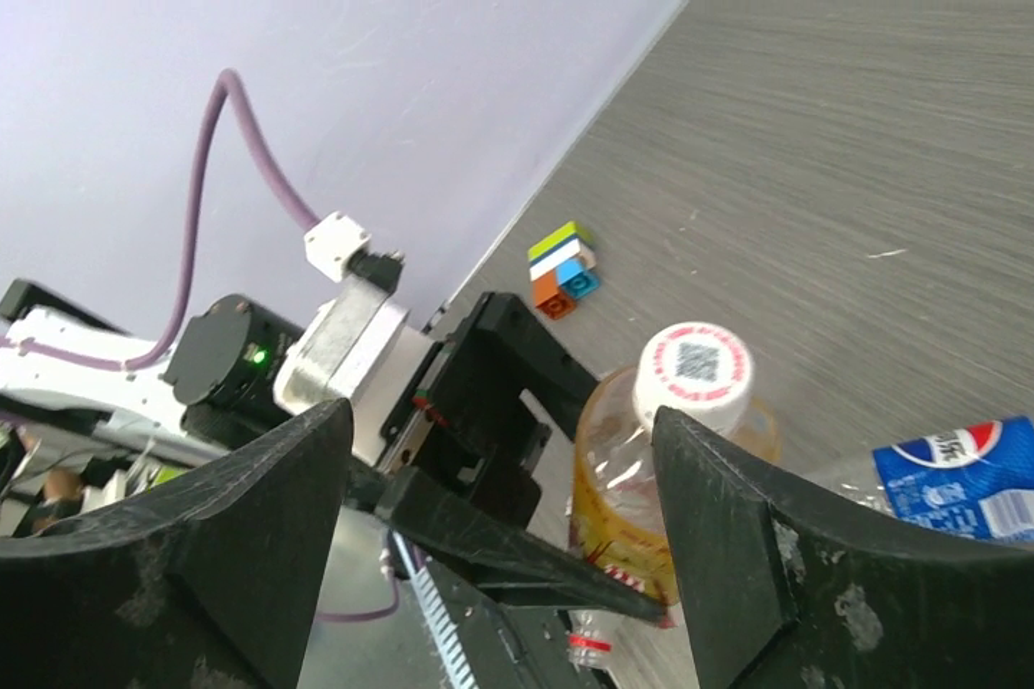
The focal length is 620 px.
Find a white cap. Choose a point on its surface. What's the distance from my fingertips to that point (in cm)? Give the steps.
Where the fingertips would meet: at (497, 417), depth ≈ 14.9 cm
White cap: at (695, 365), depth ≈ 16.5 cm
Ahead = object depth − fingertip depth = 16.5 − 14.9 = 1.6 cm
Right of the fingertips ≈ 5.2 cm
Down from the fingertips ≈ -1.2 cm
Total distance = √(ahead² + right² + down²) = √(1.6² + 5.2² + (-1.2)²) = 5.6 cm
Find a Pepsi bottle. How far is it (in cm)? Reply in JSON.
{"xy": [1007, 481], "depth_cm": 31.6}
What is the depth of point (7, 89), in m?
0.591
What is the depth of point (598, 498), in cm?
20.2
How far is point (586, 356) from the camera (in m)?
0.624
